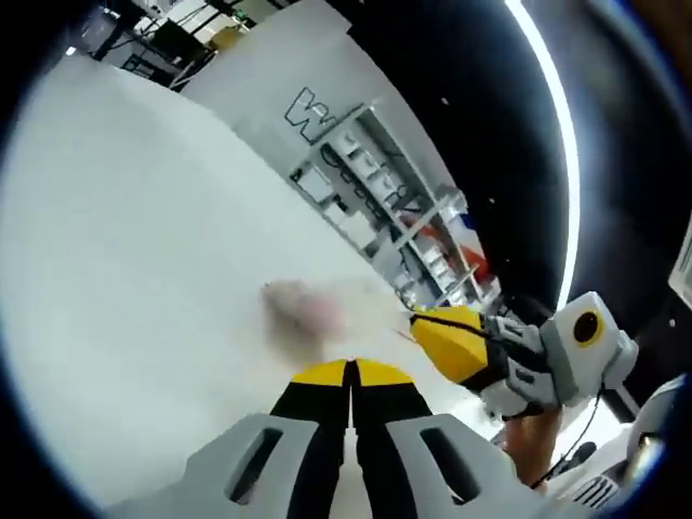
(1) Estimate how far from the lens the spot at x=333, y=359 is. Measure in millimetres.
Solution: Approximately 191 millimetres.
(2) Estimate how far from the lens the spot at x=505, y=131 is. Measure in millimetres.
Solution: Approximately 1913 millimetres.
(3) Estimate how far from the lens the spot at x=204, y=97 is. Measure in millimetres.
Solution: Approximately 1714 millimetres.
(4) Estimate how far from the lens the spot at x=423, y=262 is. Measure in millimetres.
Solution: Approximately 3333 millimetres.
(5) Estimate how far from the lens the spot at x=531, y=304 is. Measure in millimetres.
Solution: Approximately 4139 millimetres.
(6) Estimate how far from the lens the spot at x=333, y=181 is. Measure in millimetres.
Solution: Approximately 2894 millimetres.
